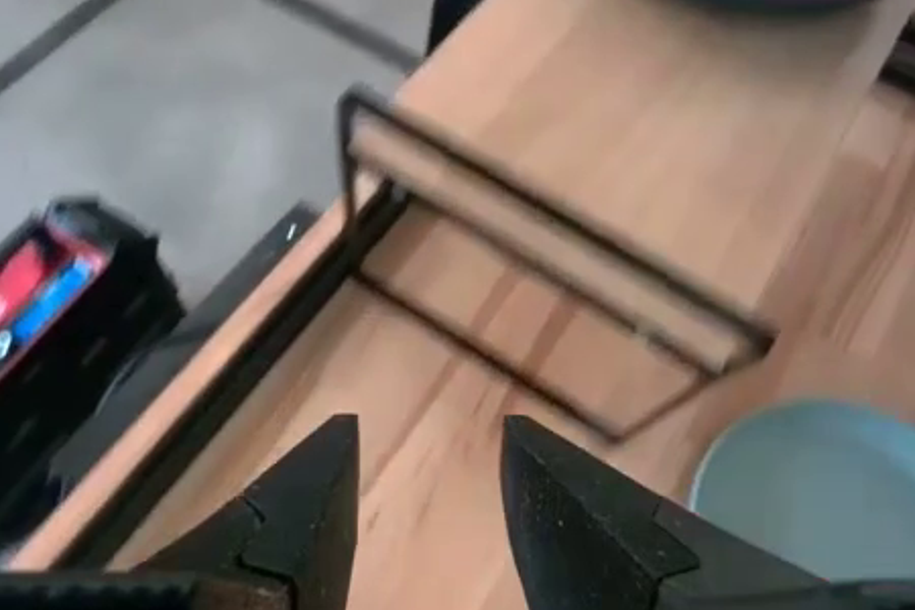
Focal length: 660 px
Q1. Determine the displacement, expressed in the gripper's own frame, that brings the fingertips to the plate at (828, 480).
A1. 0.264 m right / 0.167 m down / 0.248 m forward.

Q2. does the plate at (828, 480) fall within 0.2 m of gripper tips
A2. No.

